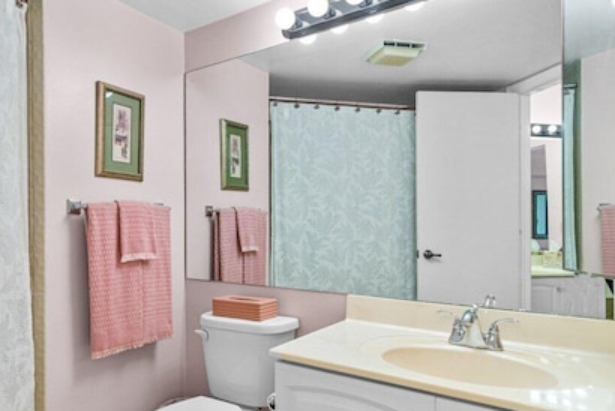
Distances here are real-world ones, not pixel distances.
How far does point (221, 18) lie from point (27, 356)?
5.70 ft

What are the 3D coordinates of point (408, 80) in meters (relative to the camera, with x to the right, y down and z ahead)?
(0.39, -0.50, 1.89)

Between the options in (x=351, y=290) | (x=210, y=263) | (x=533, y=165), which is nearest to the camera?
(x=533, y=165)

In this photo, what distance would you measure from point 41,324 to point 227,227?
936 mm

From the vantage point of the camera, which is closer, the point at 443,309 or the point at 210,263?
the point at 443,309

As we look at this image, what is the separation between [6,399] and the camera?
4.28 ft

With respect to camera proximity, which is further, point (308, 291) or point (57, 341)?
point (308, 291)

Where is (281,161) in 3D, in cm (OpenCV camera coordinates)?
(-13, -20, 209)

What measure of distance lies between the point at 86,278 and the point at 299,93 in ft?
4.07

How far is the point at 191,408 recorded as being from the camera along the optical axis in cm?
173

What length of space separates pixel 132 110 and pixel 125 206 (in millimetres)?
472

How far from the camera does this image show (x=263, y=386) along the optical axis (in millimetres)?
1827

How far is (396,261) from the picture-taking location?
184cm

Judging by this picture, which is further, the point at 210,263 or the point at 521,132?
the point at 210,263

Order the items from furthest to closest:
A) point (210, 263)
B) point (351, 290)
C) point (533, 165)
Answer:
point (210, 263) > point (351, 290) > point (533, 165)

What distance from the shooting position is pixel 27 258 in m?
1.48

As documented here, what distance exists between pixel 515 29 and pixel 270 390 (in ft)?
5.34

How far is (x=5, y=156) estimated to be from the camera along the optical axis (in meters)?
1.35

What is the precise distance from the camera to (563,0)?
1561 millimetres

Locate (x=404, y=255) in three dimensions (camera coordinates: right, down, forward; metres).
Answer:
(0.37, 0.20, 1.84)

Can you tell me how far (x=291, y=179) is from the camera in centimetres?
207

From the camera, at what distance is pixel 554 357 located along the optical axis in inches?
56.3

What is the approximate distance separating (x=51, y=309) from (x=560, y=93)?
75.8 inches
